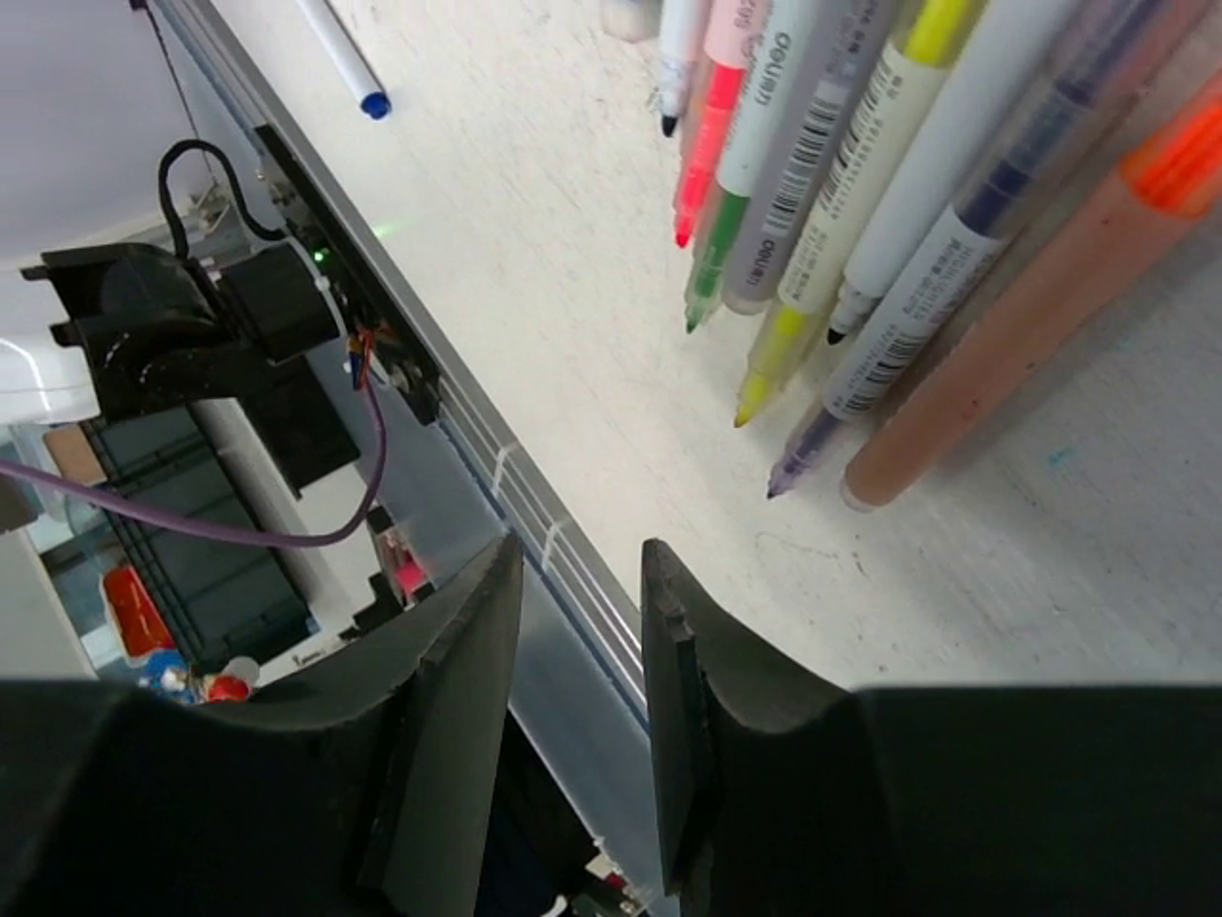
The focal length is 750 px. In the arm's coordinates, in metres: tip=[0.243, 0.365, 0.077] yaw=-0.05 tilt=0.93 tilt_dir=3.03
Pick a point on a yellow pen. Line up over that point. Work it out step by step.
Yellow pen: at (930, 29)
Going straight down, the gripper lands at: (788, 431)
Error right in the image ≈ 0.014 m
Error up in the image ≈ 0.091 m
Image right, in the arm's axes = (cos(yaw), sin(yaw)) = (cos(-0.05), sin(-0.05)) = (0.999, -0.050)
Image up, in the arm's axes = (-sin(yaw), cos(yaw)) = (0.050, 0.999)
Move = error right · image right + error up · image up = 0.014 · (0.999, -0.050) + 0.091 · (0.050, 0.999) = (0.019, 0.090) m
Target = tip + move = (0.243, 0.365) + (0.019, 0.090) = (0.262, 0.455) m
Distance to move = √(0.019² + 0.090²) = 0.092 m
Lined up before moving (within 0.02 m)? 0.092 ≥ 0.02, so no
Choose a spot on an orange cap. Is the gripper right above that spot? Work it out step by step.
Orange cap: at (1173, 170)
Going straight down, the gripper lands at: (788, 431)
Error right in the image ≈ 0.048 m
Error up in the image ≈ 0.085 m
Image right, in the arm's axes = (cos(yaw), sin(yaw)) = (cos(-0.05), sin(-0.05)) = (0.999, -0.050)
Image up, in the arm's axes = (-sin(yaw), cos(yaw)) = (0.050, 0.999)
Move = error right · image right + error up · image up = 0.048 · (0.999, -0.050) + 0.085 · (0.050, 0.999) = (0.052, 0.083) m
Target = tip + move = (0.243, 0.365) + (0.052, 0.083) = (0.295, 0.448) m
Distance to move = √(0.052² + 0.083²) = 0.098 m
Lined up (within 0.02 m)? 0.098 ≥ 0.02, so no
